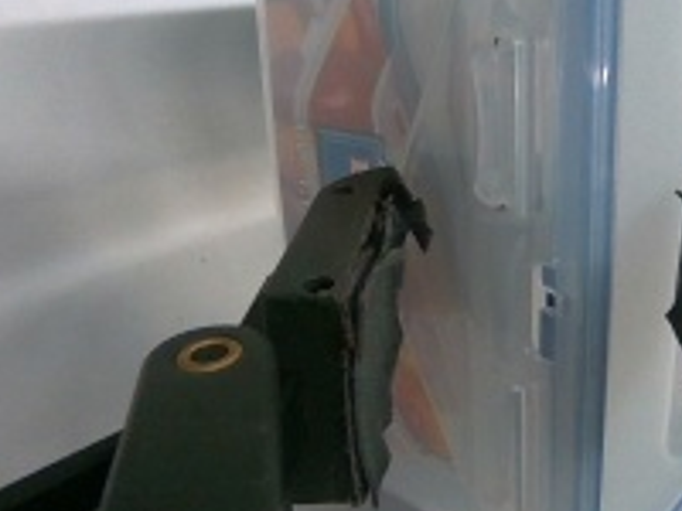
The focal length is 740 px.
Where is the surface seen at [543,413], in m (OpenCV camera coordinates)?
(0.029, 0.022, 0.103)

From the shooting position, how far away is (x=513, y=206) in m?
0.097

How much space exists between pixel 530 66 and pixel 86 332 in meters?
0.097

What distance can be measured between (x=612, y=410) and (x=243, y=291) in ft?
0.274

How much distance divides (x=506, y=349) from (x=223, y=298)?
2.90 inches

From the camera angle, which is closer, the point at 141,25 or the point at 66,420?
the point at 66,420

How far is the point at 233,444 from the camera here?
0.063 metres

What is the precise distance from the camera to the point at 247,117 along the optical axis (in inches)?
7.39

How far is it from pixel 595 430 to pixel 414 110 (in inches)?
2.17

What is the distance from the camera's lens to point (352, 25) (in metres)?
0.125

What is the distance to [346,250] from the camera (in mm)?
86

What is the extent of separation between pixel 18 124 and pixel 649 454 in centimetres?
14.0

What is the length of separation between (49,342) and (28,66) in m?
0.062

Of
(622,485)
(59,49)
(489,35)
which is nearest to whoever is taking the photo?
(489,35)

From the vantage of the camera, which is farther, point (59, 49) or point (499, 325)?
point (59, 49)

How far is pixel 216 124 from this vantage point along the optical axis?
7.17 inches

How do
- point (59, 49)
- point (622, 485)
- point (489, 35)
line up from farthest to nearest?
point (59, 49) > point (622, 485) > point (489, 35)

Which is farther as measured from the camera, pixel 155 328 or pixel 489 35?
pixel 155 328

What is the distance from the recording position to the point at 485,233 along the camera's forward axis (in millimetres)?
103

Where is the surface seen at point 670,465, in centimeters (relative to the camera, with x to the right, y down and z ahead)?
(6.8, 4.4, 14.7)

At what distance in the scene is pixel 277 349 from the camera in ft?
0.258

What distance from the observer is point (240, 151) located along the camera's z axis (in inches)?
7.15

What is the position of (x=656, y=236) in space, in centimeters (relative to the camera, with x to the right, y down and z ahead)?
(5.0, -0.3, 11.1)
